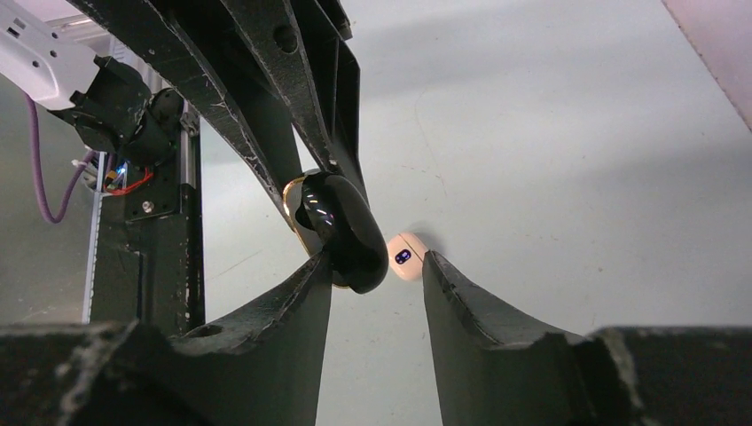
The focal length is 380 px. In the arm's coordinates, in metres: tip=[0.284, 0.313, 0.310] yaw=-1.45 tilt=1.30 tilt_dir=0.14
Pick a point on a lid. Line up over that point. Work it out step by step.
Lid: at (341, 231)
Where the gripper would land: (378, 262)
Offset right in the picture ~ -0.014 m
Offset up in the picture ~ 0.011 m
Picture right, in the arm's axes = (cos(yaw), sin(yaw)) = (cos(-1.45), sin(-1.45)) = (0.121, -0.993)
Picture up, in the arm's axes = (-sin(yaw), cos(yaw)) = (0.993, 0.121)
Move = offset right * picture right + offset up * picture up = -0.014 * (0.121, -0.993) + 0.011 * (0.993, 0.121) = (0.009, 0.015) m
Target = tip + move = (0.284, 0.313) + (0.009, 0.015) = (0.293, 0.328) m
Distance to move = sqrt(0.009**2 + 0.015**2) = 0.017 m
Lined up before moving (within 0.02 m)? 0.017 < 0.02, so yes
